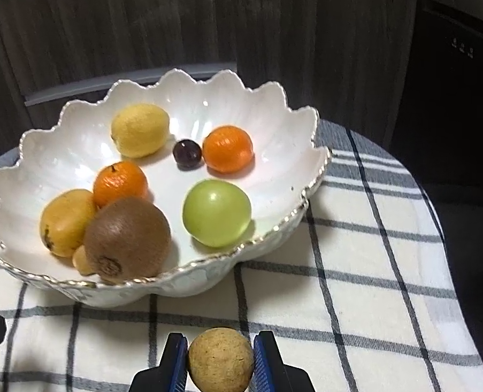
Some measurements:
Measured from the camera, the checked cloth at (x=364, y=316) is 0.203 meters away.
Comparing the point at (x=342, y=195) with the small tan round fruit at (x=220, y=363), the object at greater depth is the point at (x=342, y=195).
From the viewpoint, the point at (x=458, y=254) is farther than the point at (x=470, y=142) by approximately 0.082 meters.
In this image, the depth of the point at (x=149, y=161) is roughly 0.329 meters.
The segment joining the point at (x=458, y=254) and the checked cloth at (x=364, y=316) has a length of 0.498 meters.
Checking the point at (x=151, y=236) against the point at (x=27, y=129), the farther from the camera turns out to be the point at (x=27, y=129).
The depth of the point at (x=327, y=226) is 0.268 meters.
